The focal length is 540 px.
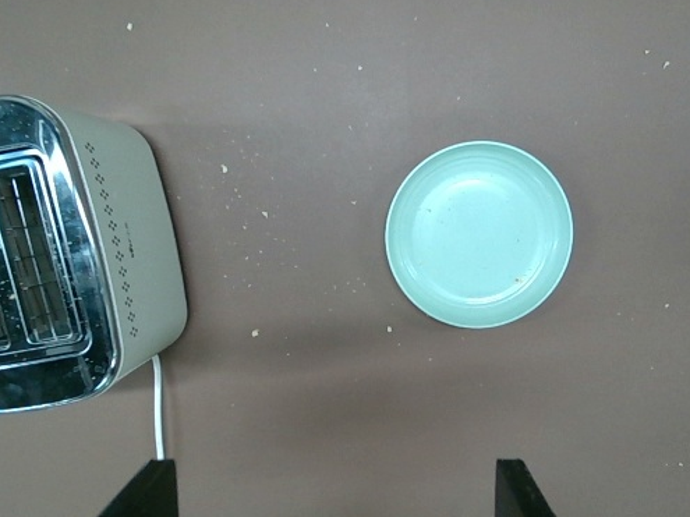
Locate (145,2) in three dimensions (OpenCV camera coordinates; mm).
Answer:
(-209, -269, 579)

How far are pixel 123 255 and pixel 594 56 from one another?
0.505 metres

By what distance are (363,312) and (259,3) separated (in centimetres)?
34.7

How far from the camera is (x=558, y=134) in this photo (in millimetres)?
567

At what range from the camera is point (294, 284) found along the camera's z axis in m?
0.604

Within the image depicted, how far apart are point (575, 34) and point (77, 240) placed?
1.690 feet

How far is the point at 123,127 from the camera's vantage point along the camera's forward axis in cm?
55.1

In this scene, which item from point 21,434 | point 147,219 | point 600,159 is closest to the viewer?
point 147,219

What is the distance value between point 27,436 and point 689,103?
0.833 metres

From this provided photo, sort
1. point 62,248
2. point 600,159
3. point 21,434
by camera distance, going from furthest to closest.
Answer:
point 21,434 > point 600,159 > point 62,248

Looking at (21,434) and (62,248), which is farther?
(21,434)

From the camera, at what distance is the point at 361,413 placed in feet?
2.024

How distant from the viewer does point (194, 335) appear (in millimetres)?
618

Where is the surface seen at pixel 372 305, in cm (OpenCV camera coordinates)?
(3.2, 5.3, 60.1)

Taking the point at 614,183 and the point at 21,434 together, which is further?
the point at 21,434

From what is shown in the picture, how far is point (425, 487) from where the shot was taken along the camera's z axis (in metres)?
0.623

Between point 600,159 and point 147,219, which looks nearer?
point 147,219

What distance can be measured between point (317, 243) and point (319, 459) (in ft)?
0.828

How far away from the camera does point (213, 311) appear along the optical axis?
613 millimetres

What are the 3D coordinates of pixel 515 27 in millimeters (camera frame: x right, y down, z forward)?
(178, -242, 557)

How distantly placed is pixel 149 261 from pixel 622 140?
501 mm

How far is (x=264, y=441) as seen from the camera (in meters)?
0.628

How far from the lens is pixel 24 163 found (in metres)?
0.421
